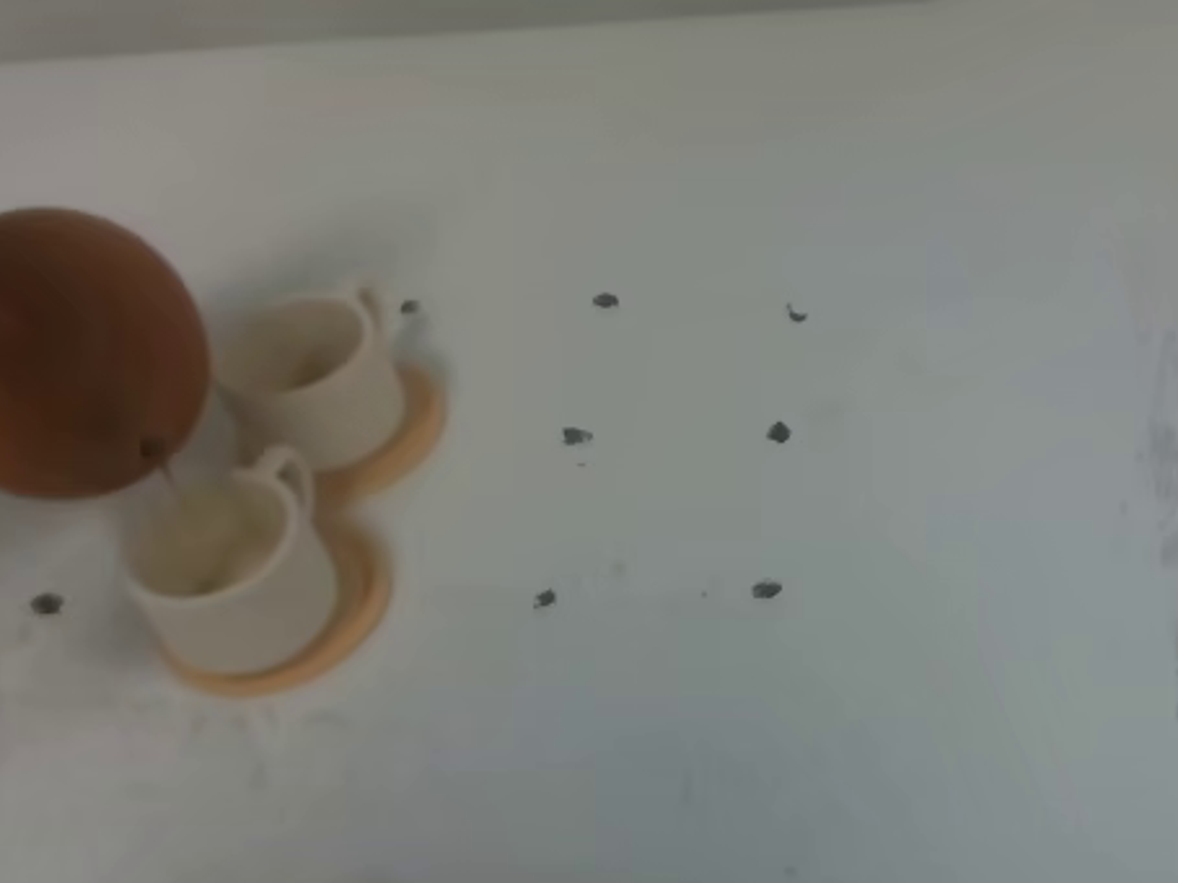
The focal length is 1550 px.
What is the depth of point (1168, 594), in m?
0.457
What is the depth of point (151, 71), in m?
0.752
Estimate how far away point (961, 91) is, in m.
0.641
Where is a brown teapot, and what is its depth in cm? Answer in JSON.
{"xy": [68, 332], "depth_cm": 40.6}
